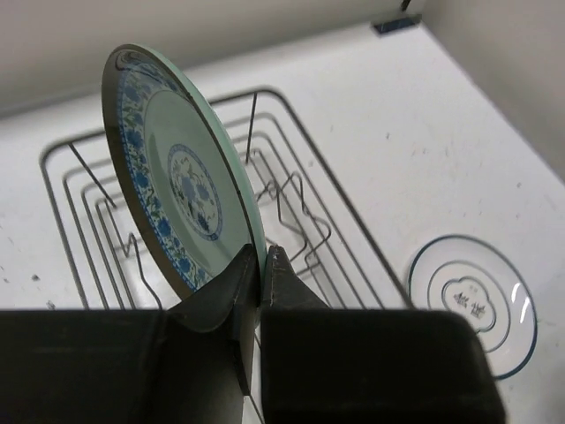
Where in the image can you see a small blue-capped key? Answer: Not visible
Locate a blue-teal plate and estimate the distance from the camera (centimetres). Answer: x=177, y=177, 18.6 centimeters
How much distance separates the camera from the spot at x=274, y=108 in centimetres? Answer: 52.0
